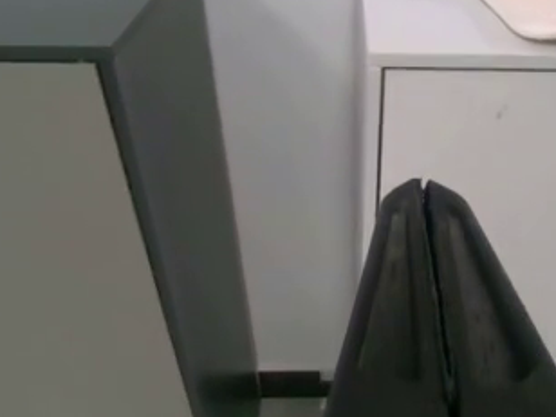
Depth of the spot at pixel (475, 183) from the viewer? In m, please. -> Close to 0.39 m.
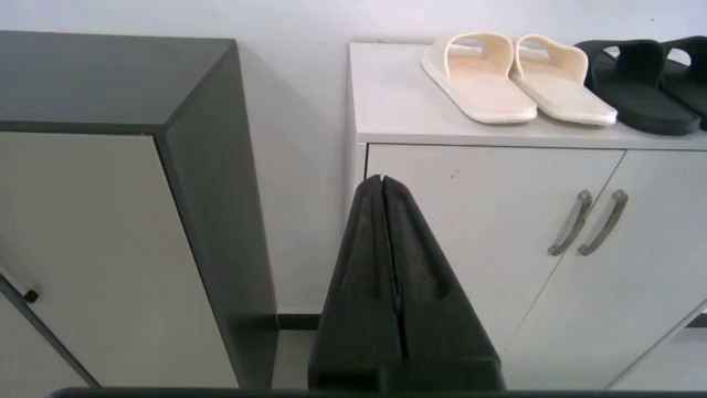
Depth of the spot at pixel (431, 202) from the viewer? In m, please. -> Close to 0.34 m.
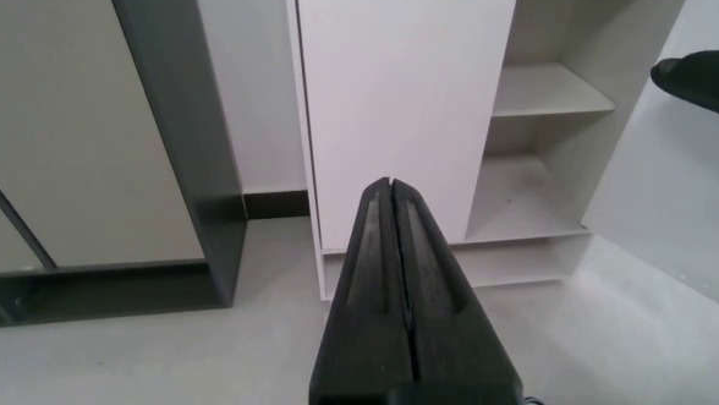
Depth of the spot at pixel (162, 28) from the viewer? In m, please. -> Close to 0.45 m.
